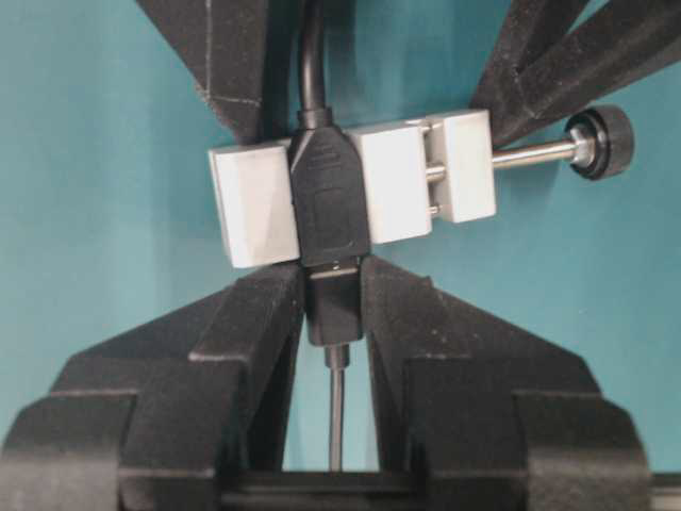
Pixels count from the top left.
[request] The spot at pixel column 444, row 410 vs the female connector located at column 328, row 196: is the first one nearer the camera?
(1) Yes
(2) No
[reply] (1)
